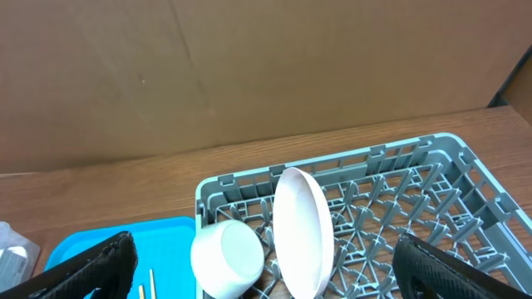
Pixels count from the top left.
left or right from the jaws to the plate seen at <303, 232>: Right
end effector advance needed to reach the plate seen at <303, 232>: 9.8 in
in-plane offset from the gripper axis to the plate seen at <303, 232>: 2.3 in right, 8.5 in down
